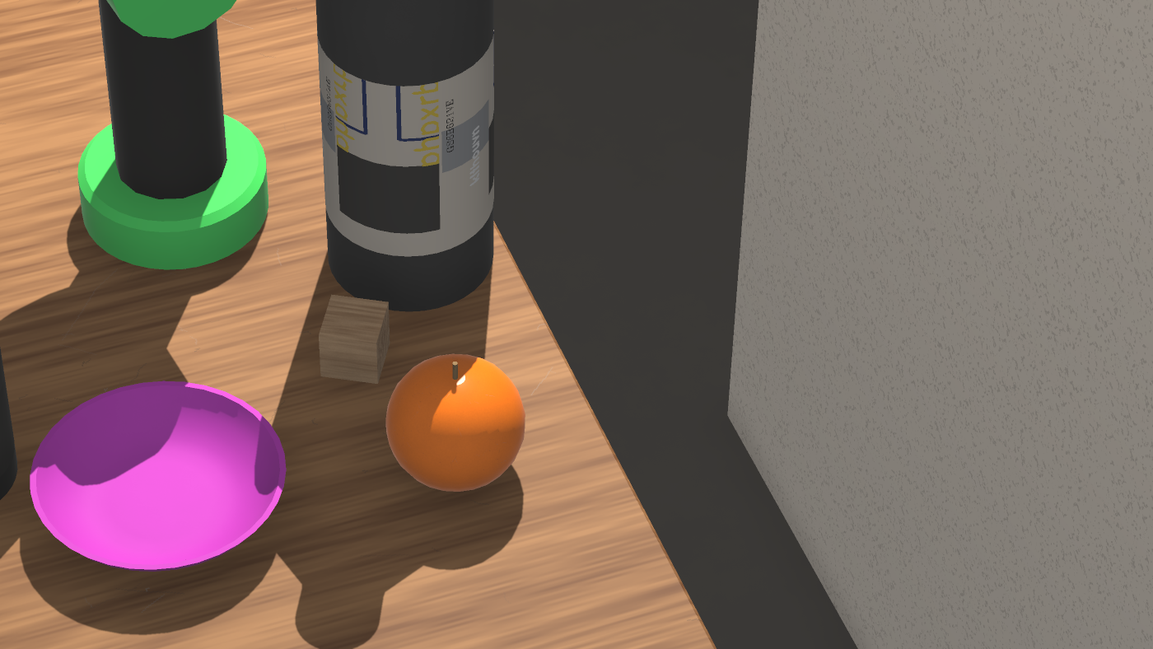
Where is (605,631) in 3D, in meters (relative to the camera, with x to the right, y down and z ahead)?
(0.014, 0.146, 1.554)

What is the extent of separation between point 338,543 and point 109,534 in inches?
4.39

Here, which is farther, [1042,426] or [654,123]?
[654,123]

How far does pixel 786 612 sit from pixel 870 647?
8.0cm

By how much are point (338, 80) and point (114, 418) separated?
0.663 feet

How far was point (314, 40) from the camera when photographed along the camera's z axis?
6.093 ft

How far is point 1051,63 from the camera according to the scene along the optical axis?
6.040 ft

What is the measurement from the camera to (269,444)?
1.607m

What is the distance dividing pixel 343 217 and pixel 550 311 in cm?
97.7

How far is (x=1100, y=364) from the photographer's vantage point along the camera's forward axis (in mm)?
1875

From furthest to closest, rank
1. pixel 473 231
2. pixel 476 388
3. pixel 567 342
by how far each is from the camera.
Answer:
pixel 567 342
pixel 473 231
pixel 476 388

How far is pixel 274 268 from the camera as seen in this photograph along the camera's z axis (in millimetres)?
1725

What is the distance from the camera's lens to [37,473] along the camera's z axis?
1587 millimetres

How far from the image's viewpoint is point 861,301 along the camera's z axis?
7.288ft

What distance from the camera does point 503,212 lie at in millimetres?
2730

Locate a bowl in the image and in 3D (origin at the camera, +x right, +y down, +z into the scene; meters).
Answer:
(157, 475), at (-0.207, 0.075, 1.614)

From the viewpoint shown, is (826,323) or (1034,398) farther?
(826,323)

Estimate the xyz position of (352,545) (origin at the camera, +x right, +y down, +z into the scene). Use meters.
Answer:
(-0.109, 0.108, 1.589)
